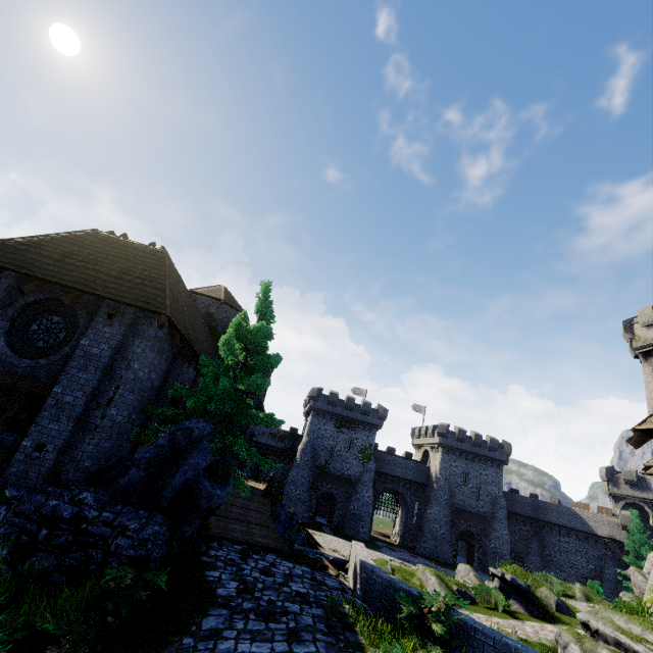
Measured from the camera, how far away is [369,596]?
880 cm

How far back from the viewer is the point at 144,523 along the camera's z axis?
27.9 ft

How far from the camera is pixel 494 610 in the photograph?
1680 cm

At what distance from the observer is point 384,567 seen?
62.3 ft

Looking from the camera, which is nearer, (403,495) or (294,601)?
(294,601)

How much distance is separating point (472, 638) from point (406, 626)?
1.40 meters

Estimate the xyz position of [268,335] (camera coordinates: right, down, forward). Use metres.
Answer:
(-2.46, 0.37, 13.91)

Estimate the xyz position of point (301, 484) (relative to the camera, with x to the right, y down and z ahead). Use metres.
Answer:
(-3.28, 20.69, 42.84)

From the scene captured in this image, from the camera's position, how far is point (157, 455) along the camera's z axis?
9.53 metres

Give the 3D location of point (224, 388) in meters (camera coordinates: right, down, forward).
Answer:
(-3.64, 2.22, 11.72)

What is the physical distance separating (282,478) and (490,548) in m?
29.5

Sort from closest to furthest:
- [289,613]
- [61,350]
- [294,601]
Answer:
[289,613]
[294,601]
[61,350]

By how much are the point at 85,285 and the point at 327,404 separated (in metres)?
39.8

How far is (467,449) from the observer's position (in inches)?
1897

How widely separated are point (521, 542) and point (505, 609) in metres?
38.3

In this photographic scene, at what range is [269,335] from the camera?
45.6 feet

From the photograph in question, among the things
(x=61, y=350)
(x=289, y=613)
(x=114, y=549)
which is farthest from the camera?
(x=61, y=350)

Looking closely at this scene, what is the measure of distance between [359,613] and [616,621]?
37.0 feet

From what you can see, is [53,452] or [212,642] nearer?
[212,642]

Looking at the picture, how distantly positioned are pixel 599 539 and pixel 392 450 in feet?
90.8

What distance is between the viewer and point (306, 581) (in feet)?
28.6

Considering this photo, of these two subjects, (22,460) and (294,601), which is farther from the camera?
(22,460)

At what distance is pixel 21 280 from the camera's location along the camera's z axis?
34.8 ft
